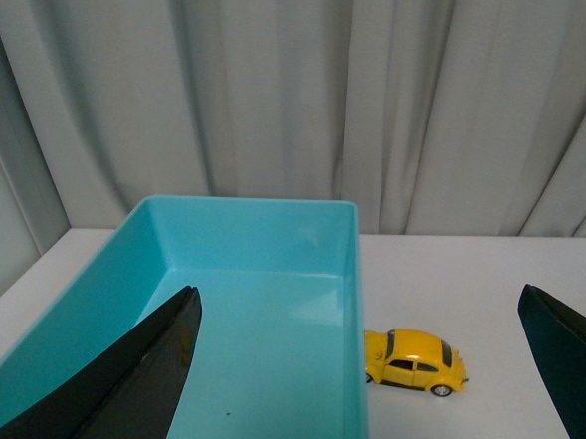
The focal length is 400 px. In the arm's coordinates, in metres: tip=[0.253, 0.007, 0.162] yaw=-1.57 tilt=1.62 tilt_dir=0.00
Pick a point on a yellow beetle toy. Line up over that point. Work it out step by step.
Yellow beetle toy: at (413, 360)
Going straight down, the gripper lands: below the picture
Offset right in the picture ~ 0.077 m
Offset up in the picture ~ 0.159 m
Picture right, in the arm's axes = (cos(yaw), sin(yaw)) = (cos(-1.57), sin(-1.57)) = (0.001, -1.000)
Picture up, in the arm's axes = (-sin(yaw), cos(yaw)) = (1.000, 0.001)
Move = offset right * picture right + offset up * picture up = 0.077 * (0.001, -1.000) + 0.159 * (1.000, 0.001) = (0.159, -0.077) m
Goal = tip + move = (0.253, 0.007) + (0.159, -0.077) = (0.412, -0.070) m
Distance to move = sqrt(0.159**2 + (-0.077)**2) = 0.177 m
Lined up to begin with (within 0.02 m)? 0.177 >= 0.02, so no
